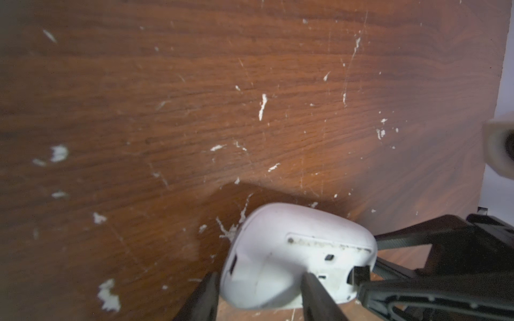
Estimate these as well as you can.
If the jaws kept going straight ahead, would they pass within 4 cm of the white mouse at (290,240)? Yes
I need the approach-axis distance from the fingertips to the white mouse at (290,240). About 5 mm
